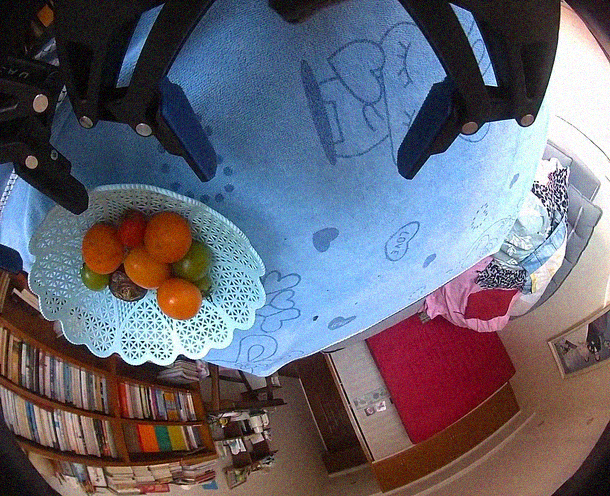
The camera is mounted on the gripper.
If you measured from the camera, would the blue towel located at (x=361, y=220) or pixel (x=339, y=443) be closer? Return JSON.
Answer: {"answer": "blue towel located at (x=361, y=220)"}
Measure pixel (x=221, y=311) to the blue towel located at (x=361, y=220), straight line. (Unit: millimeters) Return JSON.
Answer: {"answer_mm": 180}
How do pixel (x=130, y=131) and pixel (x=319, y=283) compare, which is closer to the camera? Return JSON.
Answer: {"answer": "pixel (x=130, y=131)"}
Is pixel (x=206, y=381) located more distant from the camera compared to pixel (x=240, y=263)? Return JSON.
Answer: {"answer": true}
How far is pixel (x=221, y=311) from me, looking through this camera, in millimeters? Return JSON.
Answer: {"answer_mm": 229}
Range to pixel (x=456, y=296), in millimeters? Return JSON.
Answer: {"answer_mm": 1480}
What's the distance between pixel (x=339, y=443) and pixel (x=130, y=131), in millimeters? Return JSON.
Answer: {"answer_mm": 6012}
